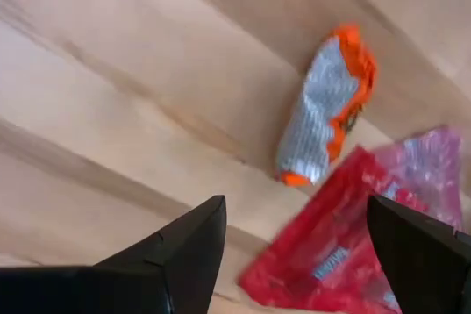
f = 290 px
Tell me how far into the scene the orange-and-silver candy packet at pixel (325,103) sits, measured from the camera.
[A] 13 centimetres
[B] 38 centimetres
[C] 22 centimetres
[A] 13 centimetres
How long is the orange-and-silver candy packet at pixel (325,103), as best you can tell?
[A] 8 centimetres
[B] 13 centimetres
[A] 8 centimetres
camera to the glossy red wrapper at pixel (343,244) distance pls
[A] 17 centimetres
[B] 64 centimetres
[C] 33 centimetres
[A] 17 centimetres
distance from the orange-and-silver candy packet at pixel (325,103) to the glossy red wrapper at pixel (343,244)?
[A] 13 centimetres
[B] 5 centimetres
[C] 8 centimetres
[C] 8 centimetres
